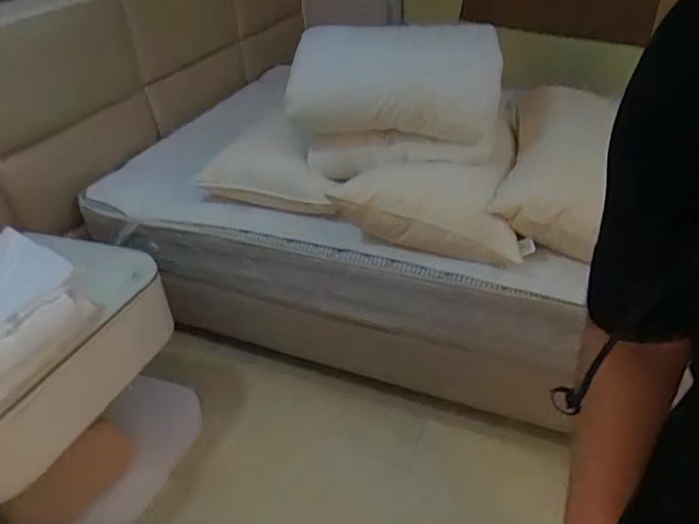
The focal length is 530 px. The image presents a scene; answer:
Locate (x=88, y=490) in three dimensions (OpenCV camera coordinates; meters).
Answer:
(-0.681, 0.598, 1.389)

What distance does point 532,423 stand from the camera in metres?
1.484

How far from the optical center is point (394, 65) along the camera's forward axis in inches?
50.23

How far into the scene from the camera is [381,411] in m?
1.591

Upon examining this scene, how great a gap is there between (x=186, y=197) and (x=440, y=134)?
0.747 meters

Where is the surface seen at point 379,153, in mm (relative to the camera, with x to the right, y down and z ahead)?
(80, -290, 1413)

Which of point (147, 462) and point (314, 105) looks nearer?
point (314, 105)

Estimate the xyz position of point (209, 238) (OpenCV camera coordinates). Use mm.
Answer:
(-401, -66, 1523)

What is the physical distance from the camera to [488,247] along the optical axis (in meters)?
1.239

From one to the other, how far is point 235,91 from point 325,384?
4.581 ft

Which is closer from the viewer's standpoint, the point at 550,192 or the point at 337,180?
the point at 550,192

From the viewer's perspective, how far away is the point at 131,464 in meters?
1.458

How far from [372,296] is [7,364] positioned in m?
0.808

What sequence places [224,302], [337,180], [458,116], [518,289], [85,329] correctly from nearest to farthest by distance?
1. [85,329]
2. [518,289]
3. [458,116]
4. [337,180]
5. [224,302]

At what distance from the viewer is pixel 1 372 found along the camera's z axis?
3.027ft

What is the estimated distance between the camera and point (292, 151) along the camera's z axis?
144.7 centimetres

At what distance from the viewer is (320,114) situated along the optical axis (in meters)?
1.331

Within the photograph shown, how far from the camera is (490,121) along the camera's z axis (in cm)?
139.9

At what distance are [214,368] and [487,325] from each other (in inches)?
37.56

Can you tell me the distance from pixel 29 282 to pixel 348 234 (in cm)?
73.8

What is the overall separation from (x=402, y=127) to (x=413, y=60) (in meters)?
0.161

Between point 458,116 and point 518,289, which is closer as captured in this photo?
point 518,289

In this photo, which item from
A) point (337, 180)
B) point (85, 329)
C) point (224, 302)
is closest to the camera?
point (85, 329)
